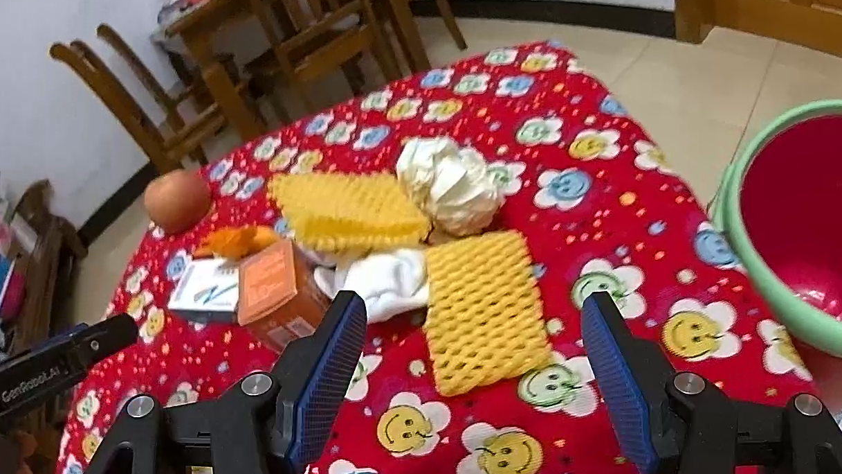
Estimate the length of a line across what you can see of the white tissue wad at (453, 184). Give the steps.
Real span ~ 6.7 cm
Opposite edges: (408, 141), (491, 220)
Apparent span = sqrt((491 - 408)**2 + (220 - 141)**2) = 115 px
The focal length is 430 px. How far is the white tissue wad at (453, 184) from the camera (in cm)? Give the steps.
Distance = focal length * real span / apparent span = 430 * 6.7 / 115 = 25.1 cm
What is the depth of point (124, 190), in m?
1.899
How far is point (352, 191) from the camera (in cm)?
24.9
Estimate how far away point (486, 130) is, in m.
0.358
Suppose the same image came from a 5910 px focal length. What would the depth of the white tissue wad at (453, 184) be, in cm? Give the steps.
Distance = focal length * real span / apparent span = 5910 * 6.7 / 115 = 344.3 cm
